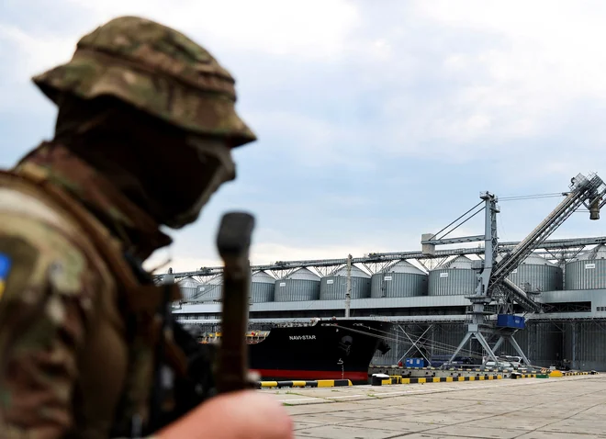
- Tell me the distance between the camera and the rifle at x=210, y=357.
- Roughly 1.49 metres from the viewpoint.
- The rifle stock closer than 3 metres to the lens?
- Yes.
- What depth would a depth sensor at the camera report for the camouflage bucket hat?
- Approximately 1.44 metres.
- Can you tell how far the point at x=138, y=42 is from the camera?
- Looks like 1.45 metres.
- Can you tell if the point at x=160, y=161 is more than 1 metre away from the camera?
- Yes.
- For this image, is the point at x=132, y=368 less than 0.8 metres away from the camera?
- No.
